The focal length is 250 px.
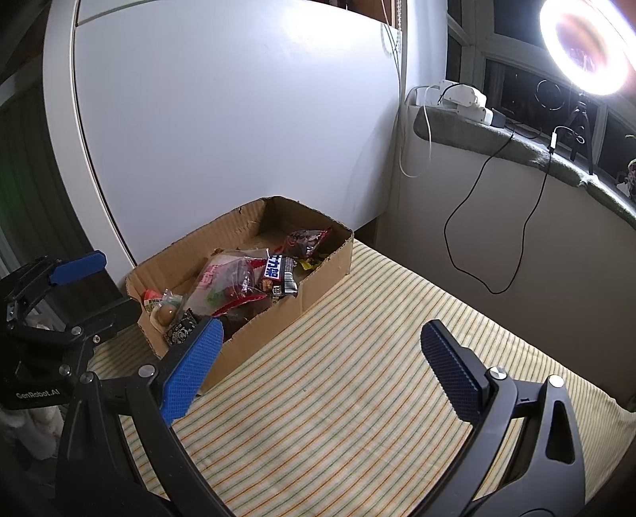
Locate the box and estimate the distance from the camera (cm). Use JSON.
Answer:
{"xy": [278, 318], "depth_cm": 23.3}

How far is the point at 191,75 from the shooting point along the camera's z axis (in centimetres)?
20.0

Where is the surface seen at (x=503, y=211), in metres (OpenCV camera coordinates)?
(0.396, -0.086, 0.413)

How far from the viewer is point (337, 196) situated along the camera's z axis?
505 mm

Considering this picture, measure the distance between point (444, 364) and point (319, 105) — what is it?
400 mm

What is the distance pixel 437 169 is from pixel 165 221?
0.545m

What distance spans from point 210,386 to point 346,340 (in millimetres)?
150

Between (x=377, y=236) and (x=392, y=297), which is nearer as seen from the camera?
(x=392, y=297)

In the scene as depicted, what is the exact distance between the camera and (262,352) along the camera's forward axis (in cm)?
23.7

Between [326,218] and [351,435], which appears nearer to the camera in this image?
[351,435]

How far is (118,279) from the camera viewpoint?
240 millimetres

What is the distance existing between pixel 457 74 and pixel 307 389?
1.284 m

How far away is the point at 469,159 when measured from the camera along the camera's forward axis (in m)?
0.428

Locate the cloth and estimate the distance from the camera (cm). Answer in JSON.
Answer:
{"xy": [358, 398], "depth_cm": 19.9}

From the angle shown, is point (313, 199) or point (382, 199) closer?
point (313, 199)

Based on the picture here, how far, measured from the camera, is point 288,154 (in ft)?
1.204

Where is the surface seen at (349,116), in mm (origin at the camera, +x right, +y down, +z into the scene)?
(57, -258, 415)

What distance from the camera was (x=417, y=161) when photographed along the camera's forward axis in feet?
1.740

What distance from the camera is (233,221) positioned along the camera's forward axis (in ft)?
1.129
